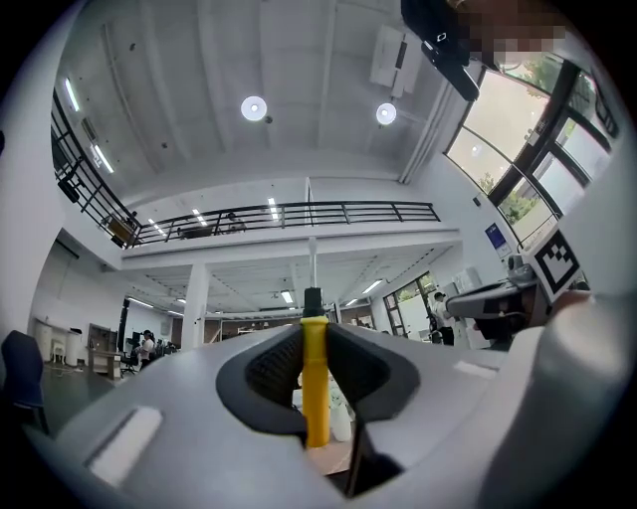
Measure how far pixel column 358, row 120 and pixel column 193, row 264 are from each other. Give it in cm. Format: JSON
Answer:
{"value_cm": 563}
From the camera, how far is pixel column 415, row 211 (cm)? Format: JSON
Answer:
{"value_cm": 358}
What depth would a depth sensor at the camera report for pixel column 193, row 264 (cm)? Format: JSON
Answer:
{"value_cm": 205}
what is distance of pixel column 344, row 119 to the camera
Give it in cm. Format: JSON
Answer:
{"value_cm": 363}
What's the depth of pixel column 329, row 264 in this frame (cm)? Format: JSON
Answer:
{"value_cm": 339}
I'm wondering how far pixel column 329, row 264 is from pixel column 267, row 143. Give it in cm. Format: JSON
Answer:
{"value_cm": 433}
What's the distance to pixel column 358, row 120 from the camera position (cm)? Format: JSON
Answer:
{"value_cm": 365}
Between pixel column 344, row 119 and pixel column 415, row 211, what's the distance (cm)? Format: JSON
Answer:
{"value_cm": 344}
